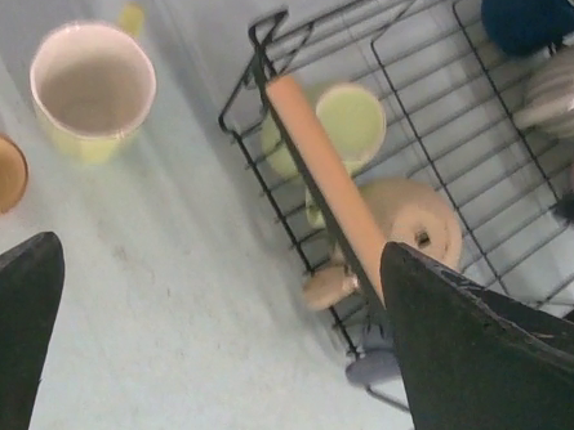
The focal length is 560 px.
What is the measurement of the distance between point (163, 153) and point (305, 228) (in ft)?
0.481

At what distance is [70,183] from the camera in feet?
1.456

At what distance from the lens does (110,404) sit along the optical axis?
434mm

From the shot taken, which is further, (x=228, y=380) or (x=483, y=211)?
(x=483, y=211)

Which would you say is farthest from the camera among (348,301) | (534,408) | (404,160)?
(404,160)

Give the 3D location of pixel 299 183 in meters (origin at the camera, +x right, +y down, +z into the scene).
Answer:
(0.011, -0.030, 0.523)

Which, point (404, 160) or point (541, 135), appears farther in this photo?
point (541, 135)

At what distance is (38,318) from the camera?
0.127 metres

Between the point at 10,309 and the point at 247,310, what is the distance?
1.262 feet

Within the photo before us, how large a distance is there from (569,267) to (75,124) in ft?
1.734

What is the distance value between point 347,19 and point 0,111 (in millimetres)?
349

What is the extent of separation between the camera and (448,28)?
2.010ft

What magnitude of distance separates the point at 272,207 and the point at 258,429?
0.629ft

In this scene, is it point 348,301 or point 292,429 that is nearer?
point 292,429

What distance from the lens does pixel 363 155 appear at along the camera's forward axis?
1.330 ft

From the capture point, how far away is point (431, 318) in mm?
118

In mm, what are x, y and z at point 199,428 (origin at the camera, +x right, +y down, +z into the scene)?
(-73, 176, 460)

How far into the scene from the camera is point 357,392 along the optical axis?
20.46 inches

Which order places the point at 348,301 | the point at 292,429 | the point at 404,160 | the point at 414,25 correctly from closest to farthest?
the point at 292,429
the point at 348,301
the point at 404,160
the point at 414,25

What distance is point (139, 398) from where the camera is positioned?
0.443 metres

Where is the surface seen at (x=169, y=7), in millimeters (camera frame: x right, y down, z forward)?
(-110, -194, 499)

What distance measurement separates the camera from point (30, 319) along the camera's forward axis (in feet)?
0.400

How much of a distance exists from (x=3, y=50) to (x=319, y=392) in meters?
0.403
